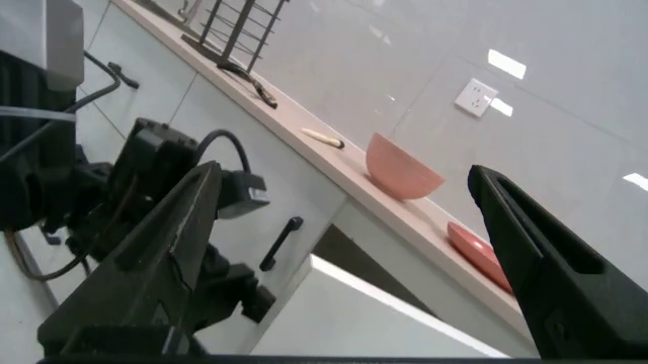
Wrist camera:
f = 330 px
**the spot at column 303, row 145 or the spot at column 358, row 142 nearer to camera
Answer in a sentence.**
Of the spot at column 303, row 145 and the spot at column 358, row 142, the shallower in depth is the spot at column 303, row 145.

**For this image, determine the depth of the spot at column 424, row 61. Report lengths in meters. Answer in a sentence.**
Along the camera's viewing axis, the spot at column 424, row 61 is 1.021 metres out.

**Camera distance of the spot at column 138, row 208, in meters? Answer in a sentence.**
From where the picture was taken, the spot at column 138, row 208 is about 0.238 metres away.

